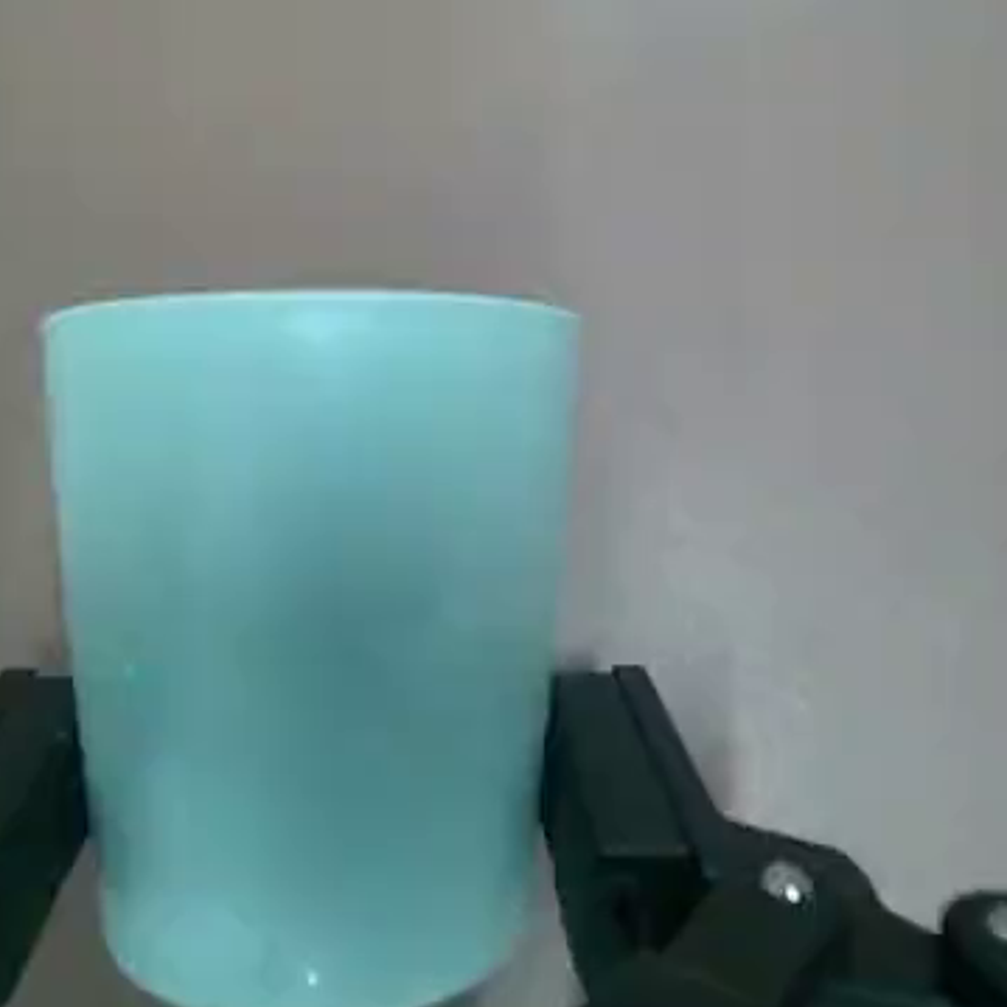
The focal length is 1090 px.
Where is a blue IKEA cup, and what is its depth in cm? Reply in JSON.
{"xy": [309, 483], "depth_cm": 11.6}
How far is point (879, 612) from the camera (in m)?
0.173
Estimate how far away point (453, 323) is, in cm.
11.8
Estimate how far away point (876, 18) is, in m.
0.196
